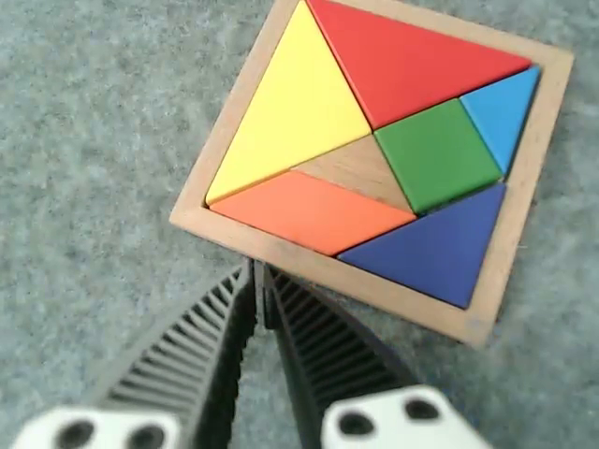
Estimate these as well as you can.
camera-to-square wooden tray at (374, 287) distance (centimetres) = 14.6
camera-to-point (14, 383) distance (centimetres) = 15.8
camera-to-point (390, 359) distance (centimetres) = 8.8
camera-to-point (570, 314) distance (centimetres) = 14.7
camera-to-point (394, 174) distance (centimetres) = 15.5
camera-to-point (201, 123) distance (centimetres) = 17.5
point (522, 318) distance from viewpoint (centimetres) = 14.8
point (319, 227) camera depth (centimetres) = 15.2
